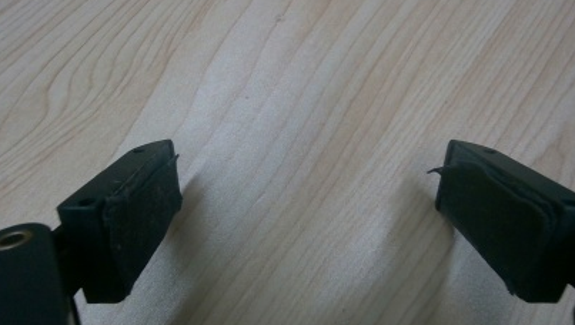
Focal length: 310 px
Is the spot at 508,260 at a shallower depth than the spot at 187,10?
Yes
Which of these two is further from the camera: the spot at 318,17, the spot at 150,140?
The spot at 318,17 lies farther out.
What depth does the camera see the spot at 110,80 at in mm?
The depth is 117mm.
I want to know how far the spot at 324,99 is from the camera. Give it in mm.
The depth is 115mm.
What's the depth to the spot at 572,305 in mm?
Around 88mm.
